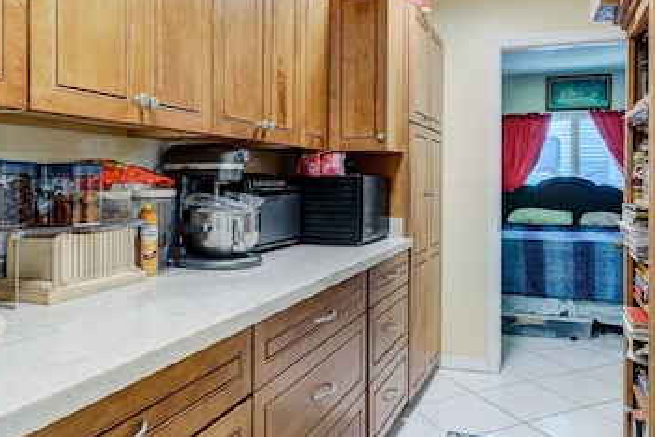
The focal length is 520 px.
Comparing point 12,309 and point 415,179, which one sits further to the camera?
point 415,179

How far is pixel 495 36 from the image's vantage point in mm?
3074

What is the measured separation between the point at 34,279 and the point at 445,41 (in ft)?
8.93

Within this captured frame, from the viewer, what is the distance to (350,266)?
71.3 inches

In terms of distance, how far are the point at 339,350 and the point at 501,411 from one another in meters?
1.42

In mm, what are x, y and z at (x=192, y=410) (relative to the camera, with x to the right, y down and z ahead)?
(-262, 376, 1082)

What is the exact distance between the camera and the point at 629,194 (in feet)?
6.71

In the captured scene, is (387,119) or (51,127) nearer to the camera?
(51,127)

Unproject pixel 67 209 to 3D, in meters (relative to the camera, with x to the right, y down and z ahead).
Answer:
(-0.70, -0.03, 1.48)

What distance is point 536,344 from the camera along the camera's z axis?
151 inches

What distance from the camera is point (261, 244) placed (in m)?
2.14

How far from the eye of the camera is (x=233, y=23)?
1728 millimetres

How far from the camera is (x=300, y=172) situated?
8.29 ft

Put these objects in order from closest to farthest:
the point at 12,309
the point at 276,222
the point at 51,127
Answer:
the point at 12,309 < the point at 51,127 < the point at 276,222

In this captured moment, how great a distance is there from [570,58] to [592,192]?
4.29 ft

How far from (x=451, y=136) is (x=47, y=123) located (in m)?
2.42

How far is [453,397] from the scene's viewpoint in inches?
117

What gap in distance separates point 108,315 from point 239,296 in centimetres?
30

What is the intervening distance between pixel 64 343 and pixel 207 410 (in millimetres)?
317

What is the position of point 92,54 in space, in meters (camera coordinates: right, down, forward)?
(-0.55, -0.39, 1.25)

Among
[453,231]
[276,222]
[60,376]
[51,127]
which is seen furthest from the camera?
[453,231]

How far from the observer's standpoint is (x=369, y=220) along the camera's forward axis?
2.44 meters
